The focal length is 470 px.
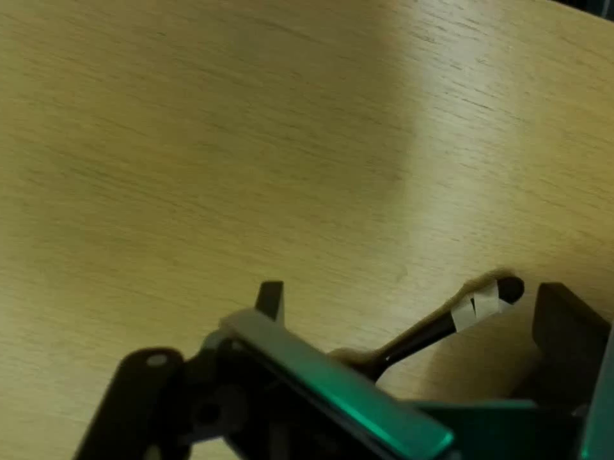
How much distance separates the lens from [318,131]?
243 mm

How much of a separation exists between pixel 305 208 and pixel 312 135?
1.54 inches

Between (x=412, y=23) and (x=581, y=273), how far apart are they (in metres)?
0.17

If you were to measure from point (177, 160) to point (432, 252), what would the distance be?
0.481 ft

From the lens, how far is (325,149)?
9.66 inches

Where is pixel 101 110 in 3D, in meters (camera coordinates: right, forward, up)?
(-0.104, 0.241, 0.061)

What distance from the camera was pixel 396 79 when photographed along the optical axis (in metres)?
0.24

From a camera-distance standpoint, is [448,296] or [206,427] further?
[448,296]

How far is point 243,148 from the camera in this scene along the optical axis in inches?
9.68

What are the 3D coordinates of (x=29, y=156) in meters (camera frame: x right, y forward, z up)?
(-0.143, 0.247, 0.038)

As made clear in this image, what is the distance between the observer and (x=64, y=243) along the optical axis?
260 millimetres

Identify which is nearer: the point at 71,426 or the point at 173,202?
the point at 173,202

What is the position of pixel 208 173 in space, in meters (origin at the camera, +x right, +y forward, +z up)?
(-0.052, 0.250, 0.030)

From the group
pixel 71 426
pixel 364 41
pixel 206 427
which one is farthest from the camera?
pixel 71 426

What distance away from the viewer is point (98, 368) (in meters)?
0.28

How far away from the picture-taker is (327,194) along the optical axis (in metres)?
0.25

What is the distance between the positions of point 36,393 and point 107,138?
0.529ft

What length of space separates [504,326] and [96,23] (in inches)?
10.70

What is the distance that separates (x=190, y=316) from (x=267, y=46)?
15.3cm

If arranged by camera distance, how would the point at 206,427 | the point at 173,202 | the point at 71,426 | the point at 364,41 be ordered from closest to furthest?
1. the point at 206,427
2. the point at 364,41
3. the point at 173,202
4. the point at 71,426

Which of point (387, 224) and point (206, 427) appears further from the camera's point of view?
point (387, 224)

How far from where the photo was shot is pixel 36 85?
23.8 centimetres

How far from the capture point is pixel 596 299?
26.8 centimetres
